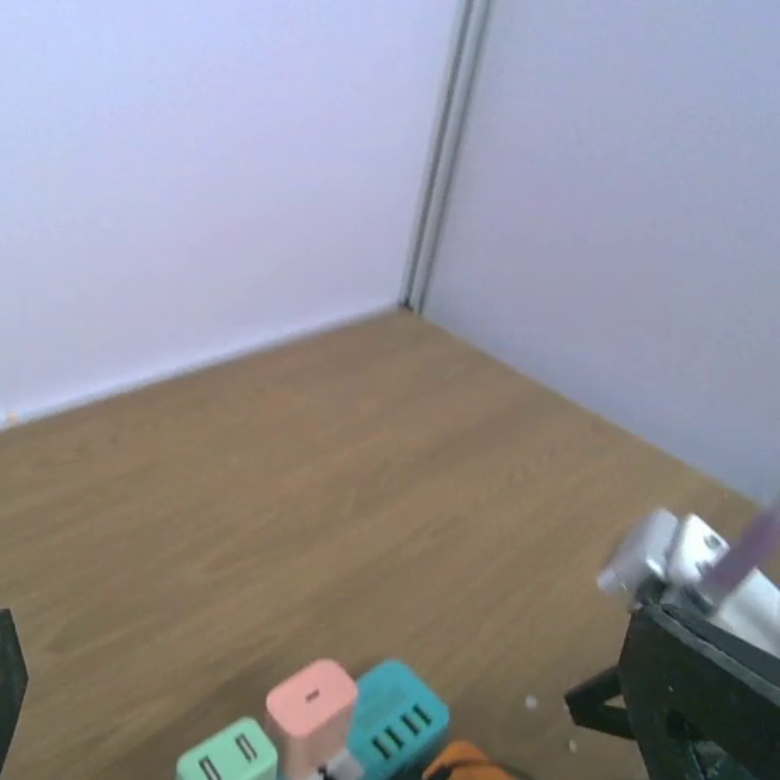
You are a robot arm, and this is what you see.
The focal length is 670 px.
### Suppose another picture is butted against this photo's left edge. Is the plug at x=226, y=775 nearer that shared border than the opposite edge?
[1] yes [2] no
[1] yes

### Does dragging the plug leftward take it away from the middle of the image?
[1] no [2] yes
[2] yes

